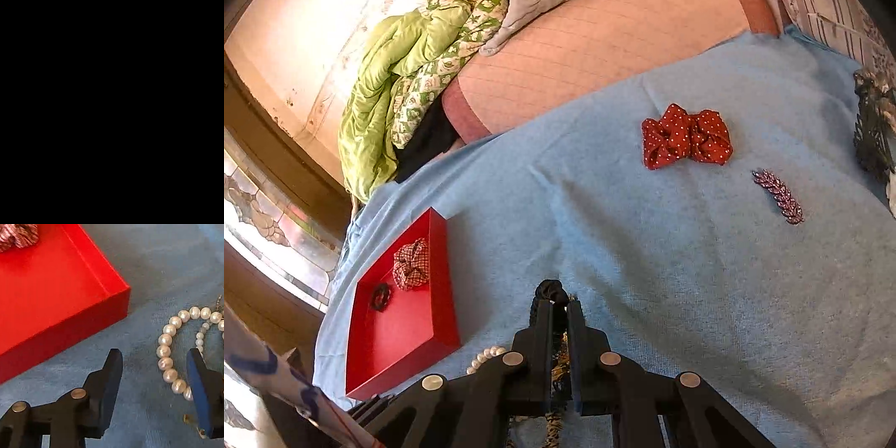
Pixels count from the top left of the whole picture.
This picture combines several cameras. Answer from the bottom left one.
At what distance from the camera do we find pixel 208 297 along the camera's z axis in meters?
0.164

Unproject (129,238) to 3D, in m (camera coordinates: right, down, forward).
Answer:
(0.016, -0.102, 0.197)

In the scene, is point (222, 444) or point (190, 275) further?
point (190, 275)

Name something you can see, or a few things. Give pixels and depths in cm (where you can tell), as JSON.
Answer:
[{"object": "checked scrunchie", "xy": [6, 226], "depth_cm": 16.2}, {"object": "pearl bracelet", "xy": [170, 362]}, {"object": "red tray", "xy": [90, 326], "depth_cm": 13.7}]

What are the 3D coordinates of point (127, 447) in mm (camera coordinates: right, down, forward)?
(6, 71, 115)

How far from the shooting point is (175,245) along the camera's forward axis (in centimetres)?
19.3

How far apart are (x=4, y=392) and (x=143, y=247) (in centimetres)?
18.3

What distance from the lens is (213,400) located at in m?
0.074

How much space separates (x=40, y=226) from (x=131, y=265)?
125mm

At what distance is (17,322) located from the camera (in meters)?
0.154

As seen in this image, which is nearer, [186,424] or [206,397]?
[206,397]

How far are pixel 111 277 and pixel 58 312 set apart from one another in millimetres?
50

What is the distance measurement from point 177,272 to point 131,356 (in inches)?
3.64

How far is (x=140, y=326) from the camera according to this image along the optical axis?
0.153 meters

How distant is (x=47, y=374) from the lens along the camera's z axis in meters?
0.138

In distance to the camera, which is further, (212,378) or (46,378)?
(46,378)

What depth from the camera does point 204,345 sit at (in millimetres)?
144

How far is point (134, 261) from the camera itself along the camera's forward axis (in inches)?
7.21
